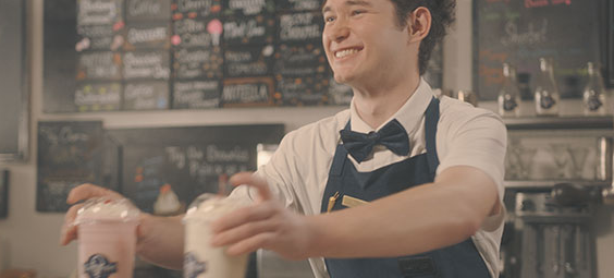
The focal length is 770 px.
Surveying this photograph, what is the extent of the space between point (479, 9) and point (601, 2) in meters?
0.56

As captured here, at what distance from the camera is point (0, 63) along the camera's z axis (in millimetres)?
4361

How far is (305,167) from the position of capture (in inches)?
72.0

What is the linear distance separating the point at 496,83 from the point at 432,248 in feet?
8.99

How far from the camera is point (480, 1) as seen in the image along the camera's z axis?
377 centimetres

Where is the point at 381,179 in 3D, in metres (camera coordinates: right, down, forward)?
(0.16, 0.09, 1.71)

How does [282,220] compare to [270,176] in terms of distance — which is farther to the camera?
[270,176]

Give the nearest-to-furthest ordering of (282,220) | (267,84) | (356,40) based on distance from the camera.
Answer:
(282,220) → (356,40) → (267,84)

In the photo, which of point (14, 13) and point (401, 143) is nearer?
point (401, 143)

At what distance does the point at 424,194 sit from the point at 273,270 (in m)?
2.33

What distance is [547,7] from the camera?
3693 mm

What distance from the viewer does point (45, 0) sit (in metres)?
4.33

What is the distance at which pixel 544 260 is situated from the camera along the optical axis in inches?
133

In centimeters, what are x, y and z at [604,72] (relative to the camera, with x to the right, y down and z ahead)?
(139, -31, 361)

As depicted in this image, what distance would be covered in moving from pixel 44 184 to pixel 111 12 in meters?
1.03

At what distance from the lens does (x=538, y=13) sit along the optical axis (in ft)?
12.1

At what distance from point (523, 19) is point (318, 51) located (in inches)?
40.2

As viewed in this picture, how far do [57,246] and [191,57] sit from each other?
129cm

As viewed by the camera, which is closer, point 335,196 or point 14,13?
point 335,196

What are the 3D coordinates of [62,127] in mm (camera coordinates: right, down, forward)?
(-1353, -66, 4264)

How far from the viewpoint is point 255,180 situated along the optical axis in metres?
0.95

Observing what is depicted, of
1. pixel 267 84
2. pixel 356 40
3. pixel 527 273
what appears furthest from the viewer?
pixel 267 84

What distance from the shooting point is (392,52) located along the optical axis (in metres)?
1.67
